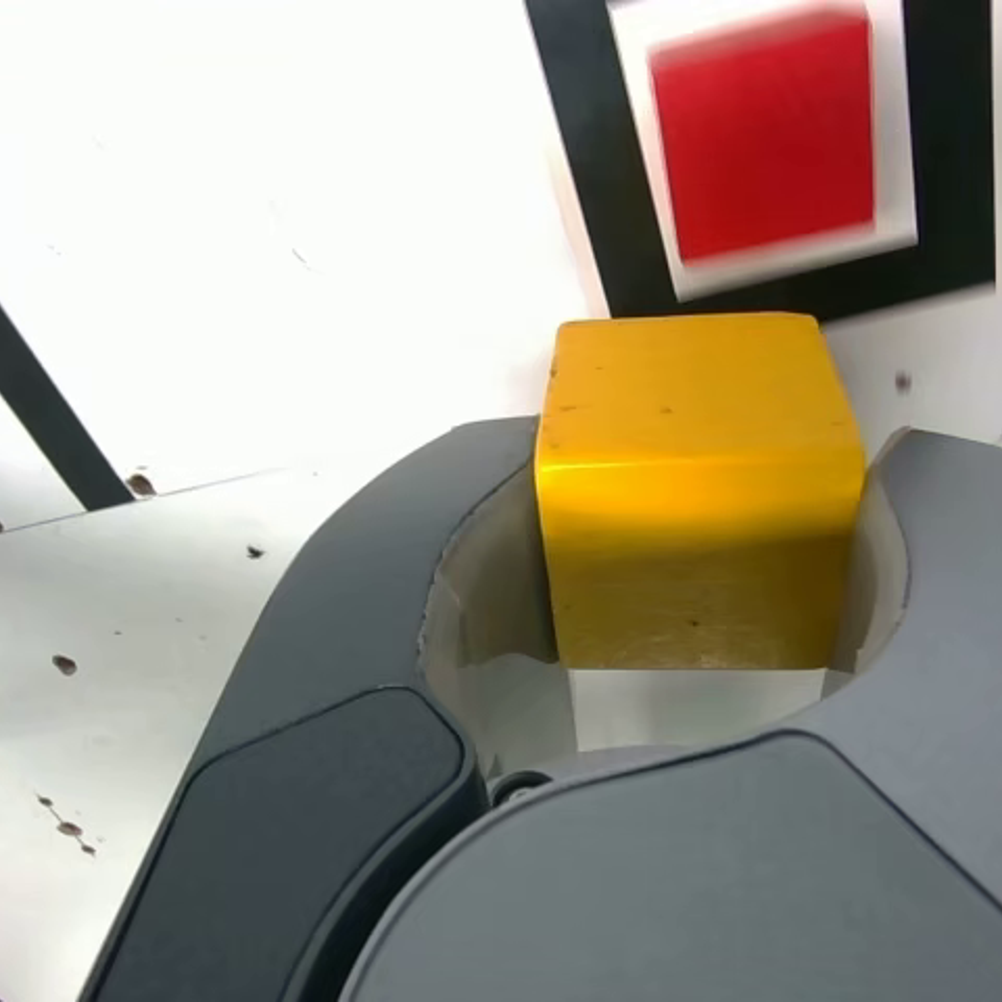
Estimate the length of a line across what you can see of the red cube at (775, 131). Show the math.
True size ≈ 4.8 cm
Edges: (665, 149), (871, 116)
Apparent size = sqrt((871 - 665)^2 + (149 - 116)^2) = 209 px
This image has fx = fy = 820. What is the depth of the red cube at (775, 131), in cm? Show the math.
Distance = focal length * true size / apparent size = 820 * 4.8 / 209 = 18.8 cm
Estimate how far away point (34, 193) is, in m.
0.22
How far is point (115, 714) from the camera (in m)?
0.33
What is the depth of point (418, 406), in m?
0.24
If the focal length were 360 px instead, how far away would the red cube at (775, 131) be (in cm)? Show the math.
Distance = focal length * true size / apparent size = 360 * 4.8 / 209 = 8.3 cm
